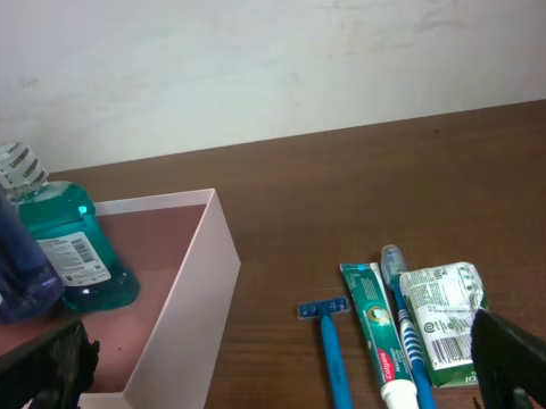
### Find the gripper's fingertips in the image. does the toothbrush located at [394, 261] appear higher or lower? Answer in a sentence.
In the image, the toothbrush located at [394, 261] appears higher than the gripper's fingertips.

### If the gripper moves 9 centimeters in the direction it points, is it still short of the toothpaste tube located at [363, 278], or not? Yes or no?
Yes

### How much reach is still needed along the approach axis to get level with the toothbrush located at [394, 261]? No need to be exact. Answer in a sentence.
Looking down the gripper's axis, the fingertips are behind the toothbrush located at [394, 261] by 19 centimeters.

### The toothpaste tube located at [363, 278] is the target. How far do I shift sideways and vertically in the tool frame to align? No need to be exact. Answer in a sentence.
The alignment correction needed for the toothpaste tube located at [363, 278] in the end effector's frame is 8 centimeters to the right and 12 centimeters down.

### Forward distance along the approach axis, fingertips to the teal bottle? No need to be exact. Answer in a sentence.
The teal bottle lies ahead of the gripper tips, along the gripper axis, by 19 centimeters.

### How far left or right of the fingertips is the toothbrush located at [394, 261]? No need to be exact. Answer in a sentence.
The arm's lateral step to align the jaws with the toothbrush located at [394, 261] is 11 centimeters to the right.

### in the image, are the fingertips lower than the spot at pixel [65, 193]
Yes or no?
Yes.

